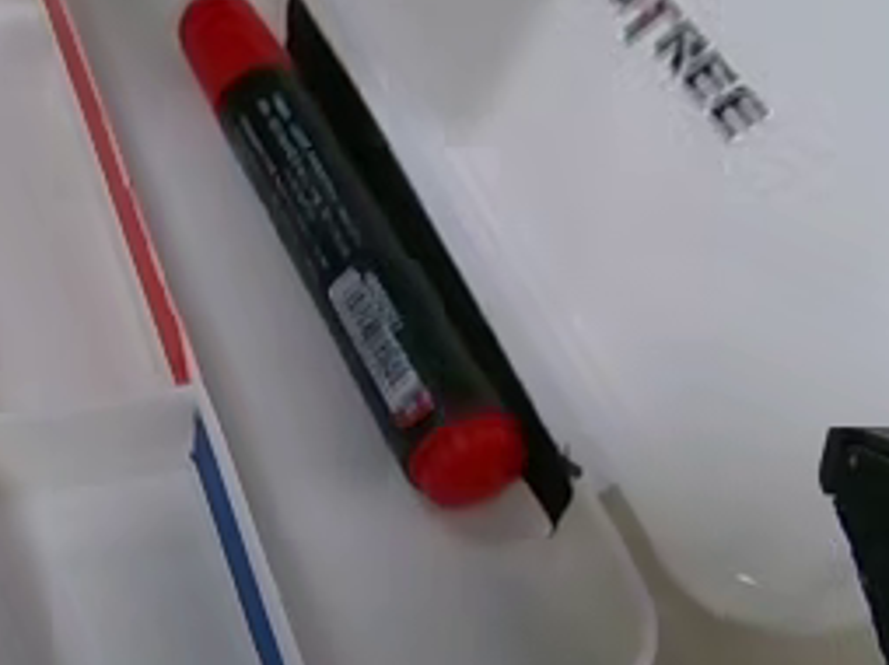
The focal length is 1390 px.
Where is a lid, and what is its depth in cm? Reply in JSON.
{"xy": [792, 124], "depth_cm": 17.9}
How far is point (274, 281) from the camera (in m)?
0.239
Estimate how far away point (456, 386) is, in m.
0.190
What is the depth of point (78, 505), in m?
0.204
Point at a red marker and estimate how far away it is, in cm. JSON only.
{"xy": [442, 421], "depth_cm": 18.6}
